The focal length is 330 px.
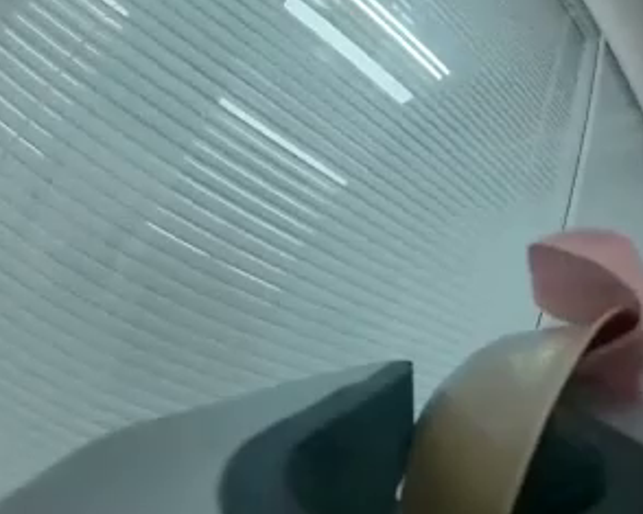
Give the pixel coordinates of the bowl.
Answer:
(493, 491)

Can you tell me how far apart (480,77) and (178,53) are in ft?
1.730

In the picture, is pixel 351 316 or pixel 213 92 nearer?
pixel 213 92

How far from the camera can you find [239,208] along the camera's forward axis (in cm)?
42.2

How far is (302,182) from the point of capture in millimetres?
444

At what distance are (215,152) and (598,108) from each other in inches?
39.98

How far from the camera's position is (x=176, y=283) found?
15.96 inches

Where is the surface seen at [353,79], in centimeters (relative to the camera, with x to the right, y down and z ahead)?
(3.5, -26.1, 45.1)

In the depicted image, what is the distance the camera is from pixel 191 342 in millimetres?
416

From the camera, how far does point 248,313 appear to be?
437 millimetres

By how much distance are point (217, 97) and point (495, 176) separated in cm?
50.2

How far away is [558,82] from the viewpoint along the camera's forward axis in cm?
63.4

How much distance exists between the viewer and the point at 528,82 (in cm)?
58.8

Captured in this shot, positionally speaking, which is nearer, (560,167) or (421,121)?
(421,121)

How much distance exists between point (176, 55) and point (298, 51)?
161 millimetres

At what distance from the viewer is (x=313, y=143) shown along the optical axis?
44.3cm

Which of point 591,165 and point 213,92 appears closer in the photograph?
point 213,92

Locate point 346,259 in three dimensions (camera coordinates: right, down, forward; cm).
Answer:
(3.5, 0.3, 47.6)
